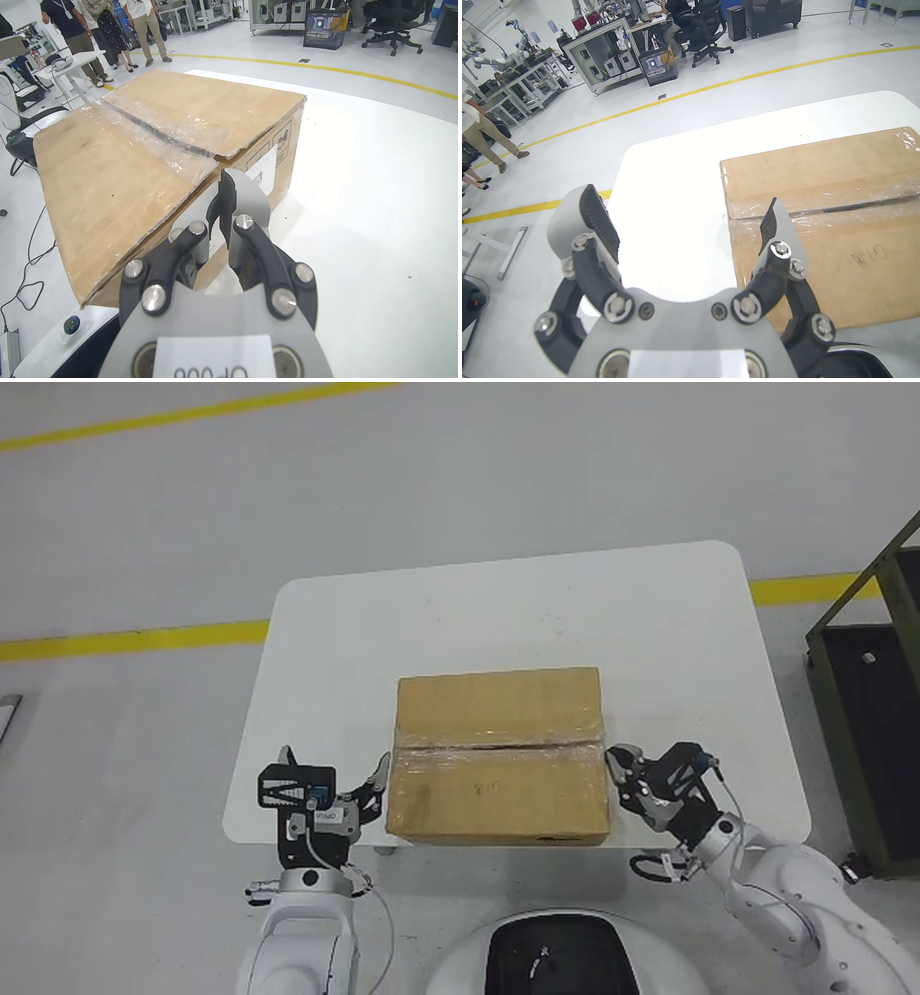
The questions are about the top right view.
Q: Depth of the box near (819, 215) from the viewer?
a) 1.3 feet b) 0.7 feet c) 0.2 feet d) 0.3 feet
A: b
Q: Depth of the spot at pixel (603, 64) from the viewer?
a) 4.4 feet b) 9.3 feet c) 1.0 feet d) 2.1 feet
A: b
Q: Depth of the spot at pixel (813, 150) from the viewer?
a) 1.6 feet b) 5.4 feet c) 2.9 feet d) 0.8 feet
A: d
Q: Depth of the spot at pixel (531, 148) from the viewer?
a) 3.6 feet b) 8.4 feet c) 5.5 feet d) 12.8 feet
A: b
